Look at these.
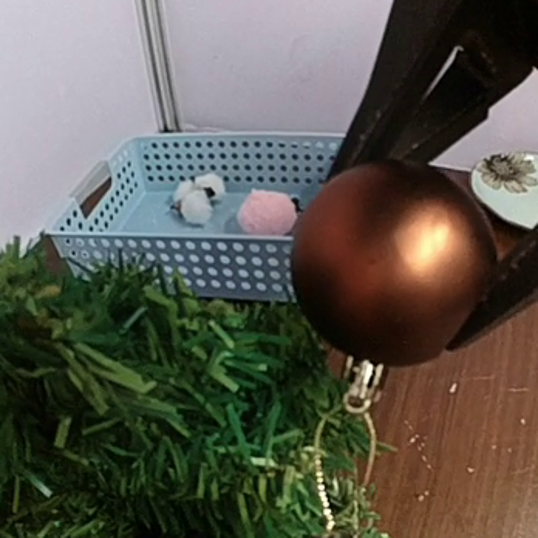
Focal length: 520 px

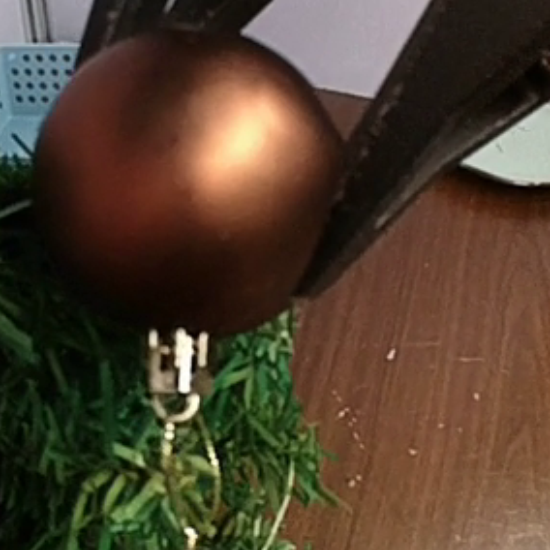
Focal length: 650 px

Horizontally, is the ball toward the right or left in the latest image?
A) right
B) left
B) left
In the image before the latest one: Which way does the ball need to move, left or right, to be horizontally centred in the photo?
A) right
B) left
B) left
